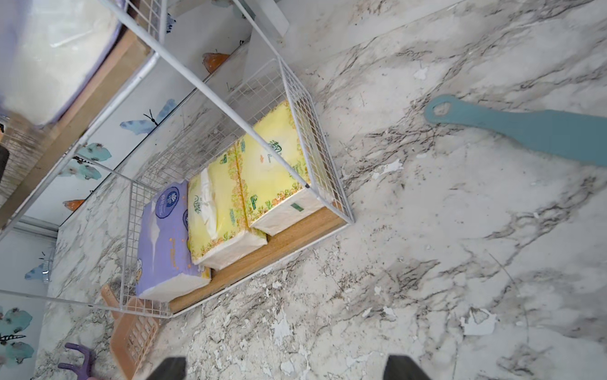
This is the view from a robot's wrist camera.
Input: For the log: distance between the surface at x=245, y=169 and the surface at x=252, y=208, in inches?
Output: 2.0 inches
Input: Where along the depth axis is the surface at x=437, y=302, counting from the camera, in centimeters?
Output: 27.0 centimeters
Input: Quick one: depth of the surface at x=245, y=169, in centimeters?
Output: 35.9 centimeters
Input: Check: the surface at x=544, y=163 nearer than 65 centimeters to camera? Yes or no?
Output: yes
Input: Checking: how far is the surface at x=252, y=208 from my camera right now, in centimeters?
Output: 33.4 centimeters
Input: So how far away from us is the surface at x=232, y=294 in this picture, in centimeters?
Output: 38.6 centimeters
